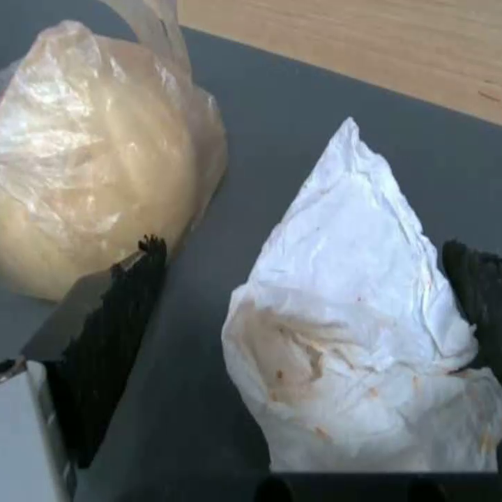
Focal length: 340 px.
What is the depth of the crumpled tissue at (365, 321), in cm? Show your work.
Real size ≈ 6.8 cm
Edge pixels: (235, 385), (448, 282)
Size in pixels = √((448 - 235)² + (385 - 282)²) = 237 px
Depth = focal length · real size / size in pixels = 340 · 6.8 / 237 = 9.8 cm
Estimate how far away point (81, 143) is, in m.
0.100
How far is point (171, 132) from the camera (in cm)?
11.7
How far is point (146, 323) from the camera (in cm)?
11.0
